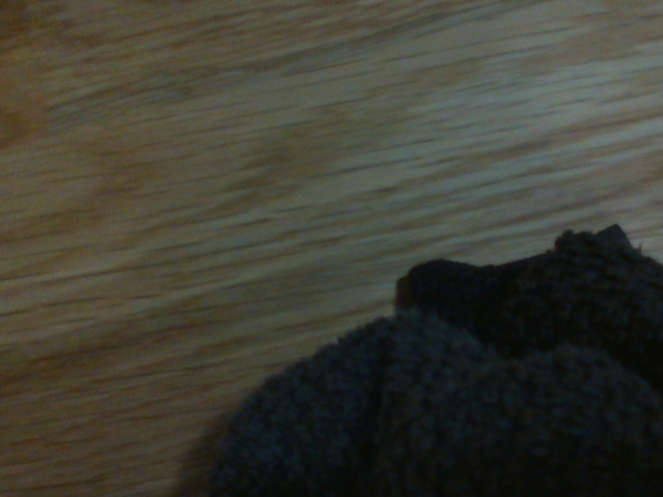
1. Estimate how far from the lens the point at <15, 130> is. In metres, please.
About 0.222m
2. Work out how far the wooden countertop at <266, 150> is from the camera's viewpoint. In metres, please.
About 0.219m
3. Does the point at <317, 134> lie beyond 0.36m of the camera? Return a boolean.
False
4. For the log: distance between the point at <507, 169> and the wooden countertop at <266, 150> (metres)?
About 0.061m
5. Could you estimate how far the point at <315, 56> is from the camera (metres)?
About 0.226m
